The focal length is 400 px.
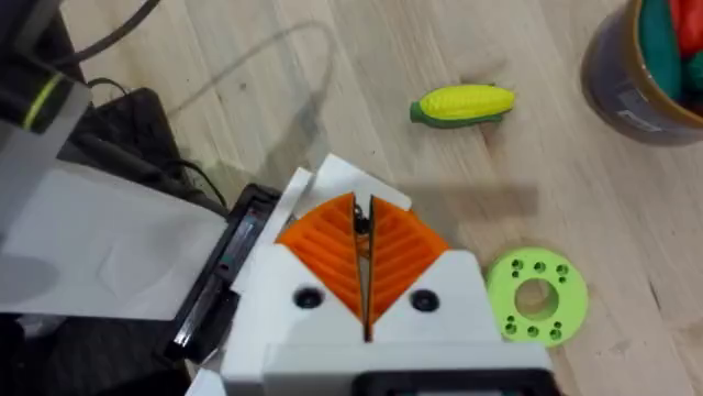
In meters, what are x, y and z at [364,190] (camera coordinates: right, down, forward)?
(0.004, -0.001, 0.217)

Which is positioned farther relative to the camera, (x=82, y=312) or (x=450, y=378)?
(x=82, y=312)

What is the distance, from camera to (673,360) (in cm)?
35.4

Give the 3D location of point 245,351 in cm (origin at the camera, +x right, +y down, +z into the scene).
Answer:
(-2.7, 3.9, 9.9)

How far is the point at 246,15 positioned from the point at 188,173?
0.167 metres

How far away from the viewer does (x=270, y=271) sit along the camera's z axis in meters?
0.124

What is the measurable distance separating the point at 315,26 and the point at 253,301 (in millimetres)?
337

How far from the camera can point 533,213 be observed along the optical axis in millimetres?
367

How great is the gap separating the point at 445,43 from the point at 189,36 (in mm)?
255

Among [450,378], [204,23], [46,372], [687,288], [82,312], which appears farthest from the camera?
[46,372]

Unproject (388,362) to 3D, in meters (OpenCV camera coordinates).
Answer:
(0.007, 0.040, 0.094)

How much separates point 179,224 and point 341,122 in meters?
0.231

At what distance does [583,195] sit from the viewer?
36.2 cm

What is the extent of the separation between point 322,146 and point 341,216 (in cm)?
24.4

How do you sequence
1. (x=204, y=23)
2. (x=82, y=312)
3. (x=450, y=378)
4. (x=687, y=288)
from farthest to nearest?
(x=204, y=23) → (x=687, y=288) → (x=82, y=312) → (x=450, y=378)

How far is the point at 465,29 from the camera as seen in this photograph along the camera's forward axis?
37.3 centimetres

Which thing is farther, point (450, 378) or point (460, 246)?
point (460, 246)

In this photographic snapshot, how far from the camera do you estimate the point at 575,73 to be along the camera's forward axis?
1.187 ft

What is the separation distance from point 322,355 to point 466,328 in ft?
0.125

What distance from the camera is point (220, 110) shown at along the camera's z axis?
40.3 centimetres

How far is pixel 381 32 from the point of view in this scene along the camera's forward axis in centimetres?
38.3

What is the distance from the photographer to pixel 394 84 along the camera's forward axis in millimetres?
381

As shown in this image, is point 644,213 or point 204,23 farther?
point 204,23
